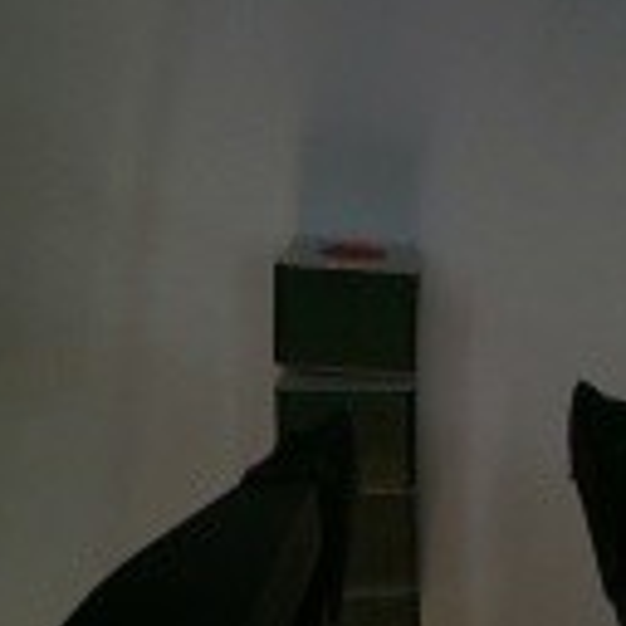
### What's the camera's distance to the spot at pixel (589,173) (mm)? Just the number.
191

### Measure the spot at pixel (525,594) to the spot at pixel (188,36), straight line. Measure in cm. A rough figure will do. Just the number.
14

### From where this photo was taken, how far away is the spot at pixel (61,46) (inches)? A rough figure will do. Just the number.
8

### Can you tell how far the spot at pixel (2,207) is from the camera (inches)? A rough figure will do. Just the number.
8

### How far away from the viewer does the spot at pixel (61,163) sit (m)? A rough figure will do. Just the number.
0.21

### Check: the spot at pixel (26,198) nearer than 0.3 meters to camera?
Yes.

